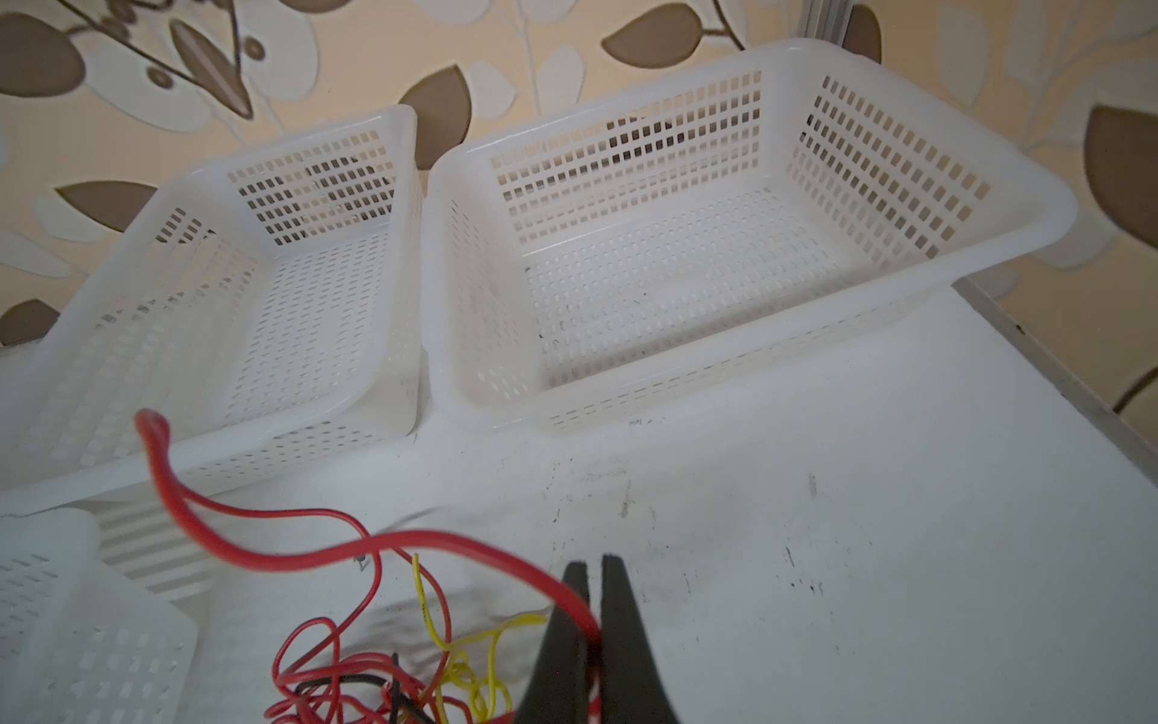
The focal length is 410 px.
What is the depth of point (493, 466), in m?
0.29
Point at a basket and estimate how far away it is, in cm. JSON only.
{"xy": [681, 232], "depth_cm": 38.8}
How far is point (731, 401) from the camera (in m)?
0.29
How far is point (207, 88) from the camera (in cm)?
38.2
